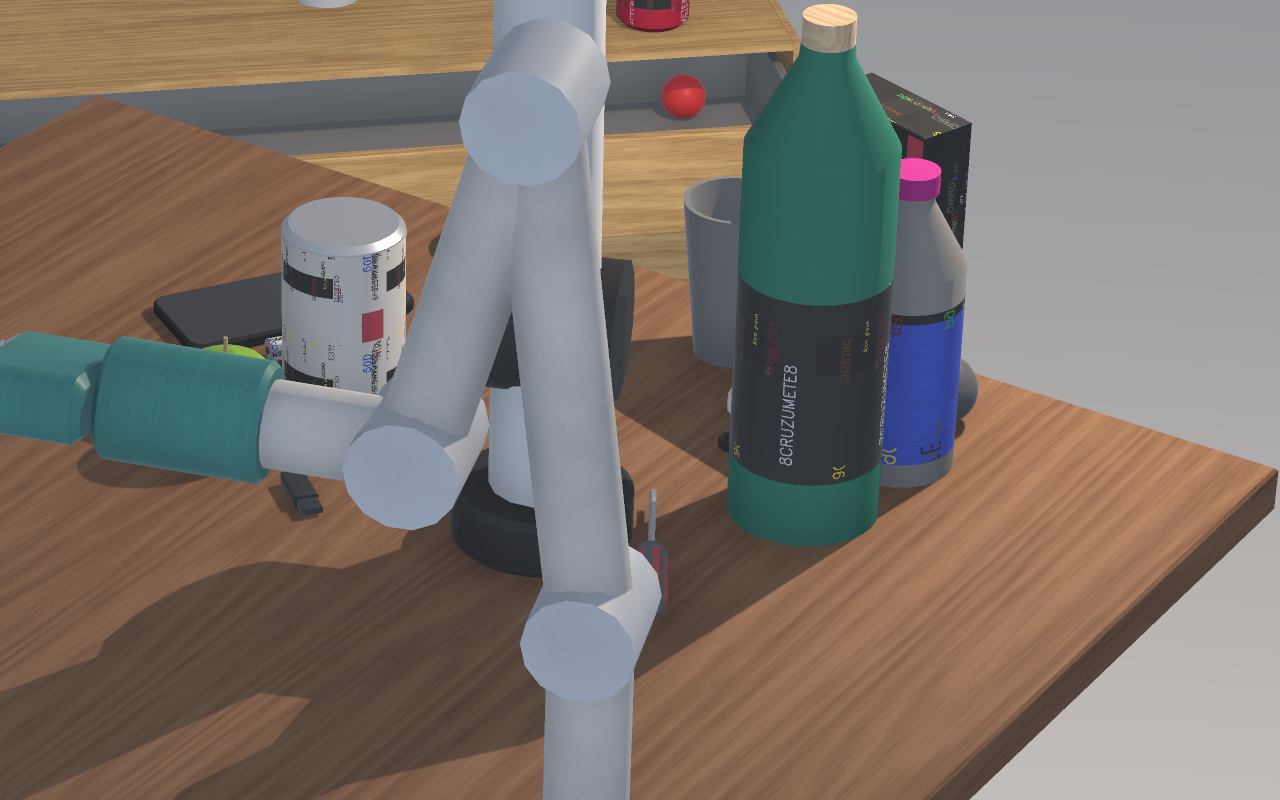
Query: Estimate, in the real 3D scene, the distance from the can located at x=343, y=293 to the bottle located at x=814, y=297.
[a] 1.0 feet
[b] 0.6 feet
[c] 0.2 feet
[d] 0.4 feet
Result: [a]
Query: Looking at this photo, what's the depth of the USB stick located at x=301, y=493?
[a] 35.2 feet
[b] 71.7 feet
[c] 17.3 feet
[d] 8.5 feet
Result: [d]
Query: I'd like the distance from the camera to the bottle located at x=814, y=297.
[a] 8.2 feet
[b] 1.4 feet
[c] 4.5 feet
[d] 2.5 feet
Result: [a]
